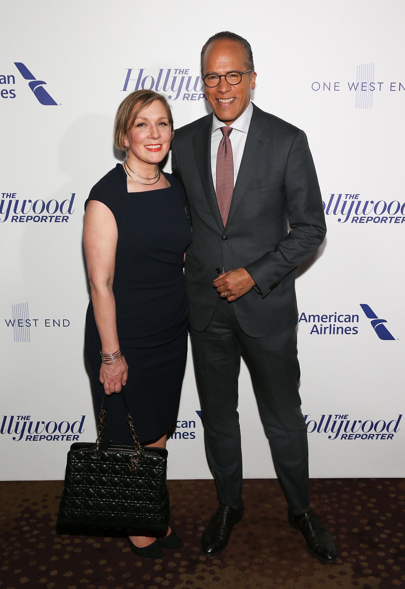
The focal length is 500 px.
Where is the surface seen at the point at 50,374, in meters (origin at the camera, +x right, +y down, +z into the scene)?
(-0.89, 0.46, 2.91)

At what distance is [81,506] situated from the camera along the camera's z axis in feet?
6.64

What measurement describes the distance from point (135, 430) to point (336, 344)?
4.31 ft

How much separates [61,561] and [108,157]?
1.99m

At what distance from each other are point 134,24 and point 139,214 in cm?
112

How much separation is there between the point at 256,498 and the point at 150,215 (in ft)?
5.69

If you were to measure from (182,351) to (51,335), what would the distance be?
0.95 meters

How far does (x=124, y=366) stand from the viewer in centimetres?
209

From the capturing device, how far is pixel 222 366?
233 cm

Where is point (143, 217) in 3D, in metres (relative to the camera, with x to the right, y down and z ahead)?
(-0.24, -0.31, 2.02)

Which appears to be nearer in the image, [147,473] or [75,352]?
[147,473]

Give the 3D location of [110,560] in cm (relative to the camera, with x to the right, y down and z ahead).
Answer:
(-43, 124, 234)

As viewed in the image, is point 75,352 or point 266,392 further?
point 75,352

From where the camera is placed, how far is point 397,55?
251 cm

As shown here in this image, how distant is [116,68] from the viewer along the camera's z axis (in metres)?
2.53

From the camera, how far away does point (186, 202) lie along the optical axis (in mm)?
2316

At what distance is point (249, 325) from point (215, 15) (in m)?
1.54

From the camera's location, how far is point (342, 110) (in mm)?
2562

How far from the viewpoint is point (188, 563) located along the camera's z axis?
7.59 ft

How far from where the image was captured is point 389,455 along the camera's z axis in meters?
3.00

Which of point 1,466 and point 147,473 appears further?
point 1,466
